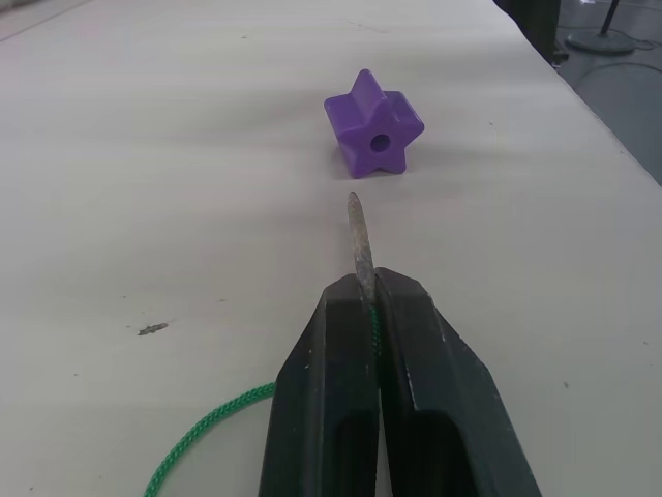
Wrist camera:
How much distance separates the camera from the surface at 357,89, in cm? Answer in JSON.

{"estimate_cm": 15.9}

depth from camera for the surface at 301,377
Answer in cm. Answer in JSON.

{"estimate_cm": 6.6}

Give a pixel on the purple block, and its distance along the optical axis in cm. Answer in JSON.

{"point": [372, 123], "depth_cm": 14.4}

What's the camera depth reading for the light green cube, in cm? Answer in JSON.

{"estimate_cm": null}

